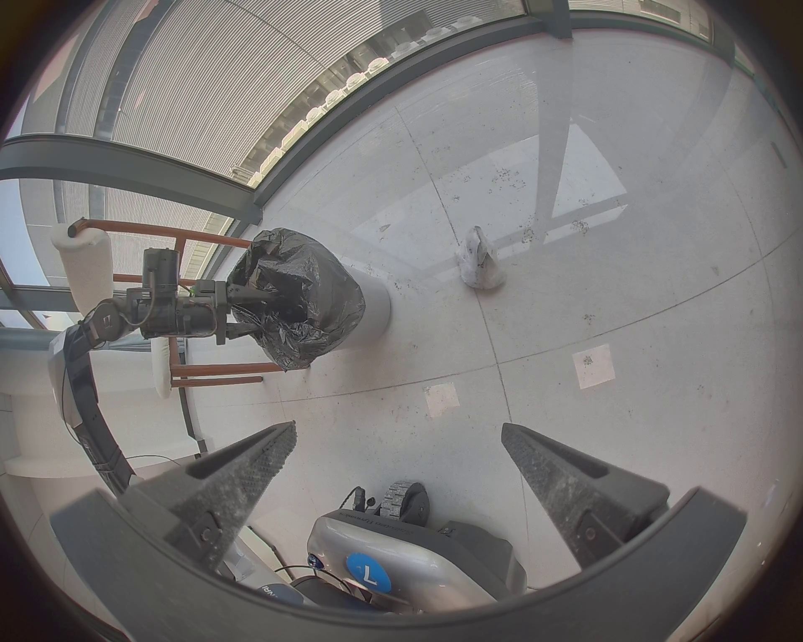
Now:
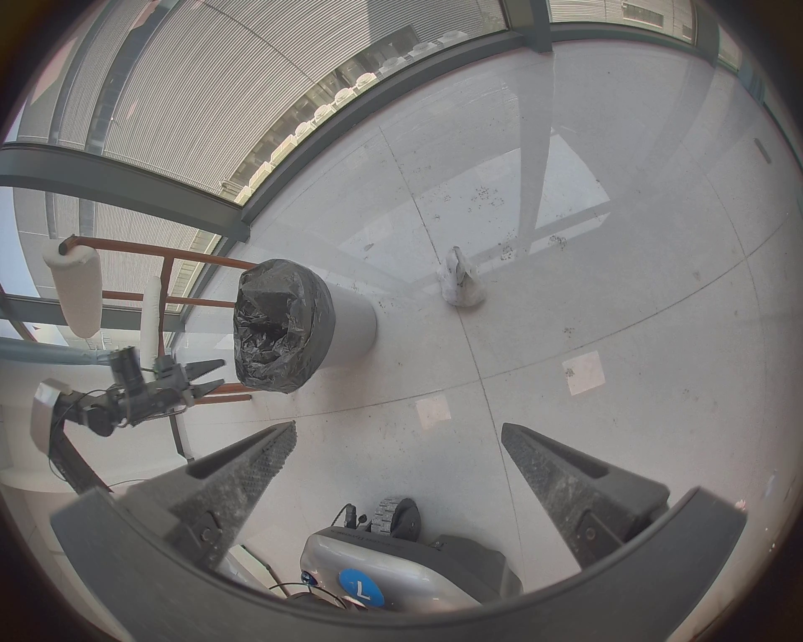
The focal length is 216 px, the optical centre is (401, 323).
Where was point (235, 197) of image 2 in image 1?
[246, 182]
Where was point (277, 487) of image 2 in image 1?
[286, 469]
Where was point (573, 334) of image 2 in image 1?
[592, 322]
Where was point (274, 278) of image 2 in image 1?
[288, 254]
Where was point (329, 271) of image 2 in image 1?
[344, 252]
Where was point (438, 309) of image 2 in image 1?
[456, 292]
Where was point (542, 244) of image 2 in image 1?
[564, 230]
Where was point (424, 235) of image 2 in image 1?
[442, 216]
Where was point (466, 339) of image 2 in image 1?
[484, 322]
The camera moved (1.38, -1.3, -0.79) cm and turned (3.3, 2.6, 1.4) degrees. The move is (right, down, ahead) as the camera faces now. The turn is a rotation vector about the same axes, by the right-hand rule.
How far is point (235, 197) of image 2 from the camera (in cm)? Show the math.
In image 1: (246, 182)
Lens distortion: too large to triangulate
Estimated depth ~ 81.8 cm
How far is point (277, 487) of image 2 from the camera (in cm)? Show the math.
In image 1: (286, 469)
Lens distortion: too large to triangulate
Estimated depth ~ 72.8 cm
